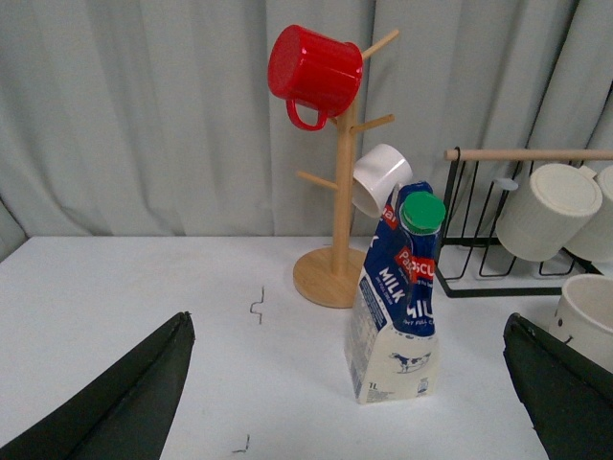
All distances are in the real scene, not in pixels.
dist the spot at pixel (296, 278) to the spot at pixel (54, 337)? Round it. About 0.29 meters
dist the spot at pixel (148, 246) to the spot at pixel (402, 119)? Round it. About 0.42 meters
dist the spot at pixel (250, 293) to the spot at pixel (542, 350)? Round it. About 0.44 meters
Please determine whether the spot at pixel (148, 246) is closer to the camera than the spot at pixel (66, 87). No
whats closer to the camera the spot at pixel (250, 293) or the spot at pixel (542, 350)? The spot at pixel (542, 350)
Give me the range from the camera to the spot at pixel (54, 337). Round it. About 0.44 meters
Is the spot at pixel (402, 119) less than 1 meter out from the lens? Yes
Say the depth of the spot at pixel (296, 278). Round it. About 0.51 meters
